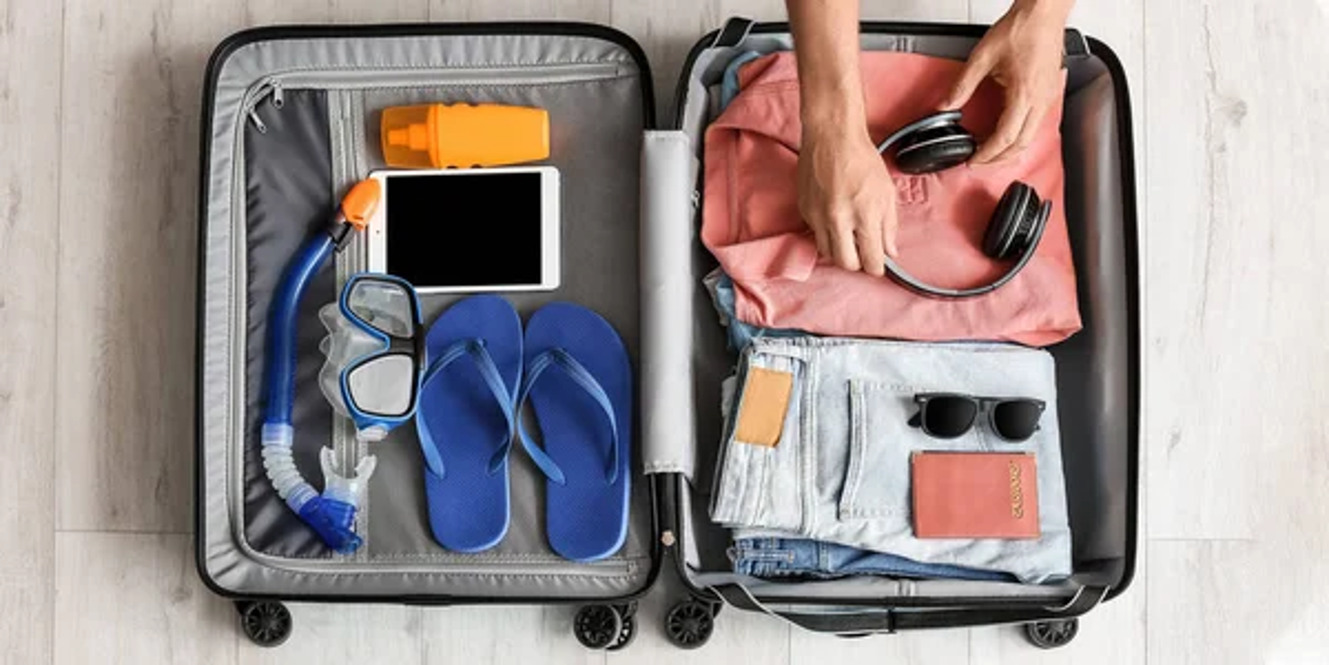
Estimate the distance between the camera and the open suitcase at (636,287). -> 1.74 m
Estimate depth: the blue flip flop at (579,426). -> 1.74 m
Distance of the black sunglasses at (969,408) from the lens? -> 1.67 m
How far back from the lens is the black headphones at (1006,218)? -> 1.66 m
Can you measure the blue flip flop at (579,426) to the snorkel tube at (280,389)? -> 0.32 m
